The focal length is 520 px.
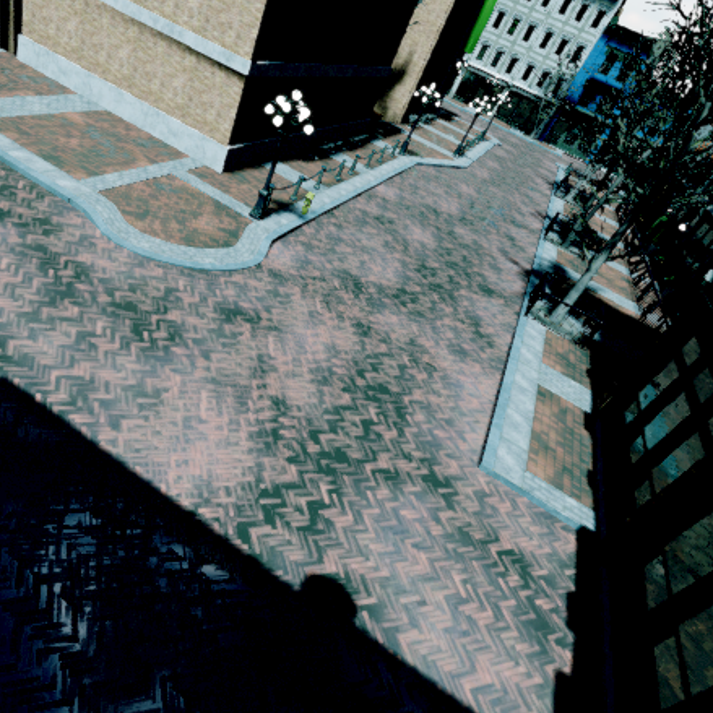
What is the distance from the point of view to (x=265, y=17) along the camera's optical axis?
14494 millimetres

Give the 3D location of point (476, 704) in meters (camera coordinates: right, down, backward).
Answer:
(1.52, 4.51, -7.14)

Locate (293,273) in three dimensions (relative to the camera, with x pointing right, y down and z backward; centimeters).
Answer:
(-174, -225, -1385)

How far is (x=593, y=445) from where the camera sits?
43.0ft

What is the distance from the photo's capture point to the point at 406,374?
12.4 m

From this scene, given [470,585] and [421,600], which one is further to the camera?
[470,585]

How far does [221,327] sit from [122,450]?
3.92 meters

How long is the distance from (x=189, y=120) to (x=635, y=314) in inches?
734

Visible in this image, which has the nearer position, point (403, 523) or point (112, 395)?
point (112, 395)

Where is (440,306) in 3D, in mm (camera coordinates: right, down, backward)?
(2460, -1538, -15973)

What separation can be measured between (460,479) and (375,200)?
1397 cm

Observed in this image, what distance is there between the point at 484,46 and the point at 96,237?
5453cm

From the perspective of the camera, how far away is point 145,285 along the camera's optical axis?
1082 centimetres

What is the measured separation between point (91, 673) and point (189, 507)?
236cm

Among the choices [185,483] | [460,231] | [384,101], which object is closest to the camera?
[185,483]

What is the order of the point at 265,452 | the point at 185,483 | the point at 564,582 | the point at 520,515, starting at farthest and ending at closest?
the point at 520,515, the point at 564,582, the point at 265,452, the point at 185,483

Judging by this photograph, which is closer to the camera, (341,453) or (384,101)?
(341,453)

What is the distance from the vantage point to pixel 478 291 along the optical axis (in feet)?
59.1

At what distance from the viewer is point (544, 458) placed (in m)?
11.9

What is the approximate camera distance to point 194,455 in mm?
8062

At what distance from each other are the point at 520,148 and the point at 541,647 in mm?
46434

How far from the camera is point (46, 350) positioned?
8.34 m

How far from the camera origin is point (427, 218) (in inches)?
867
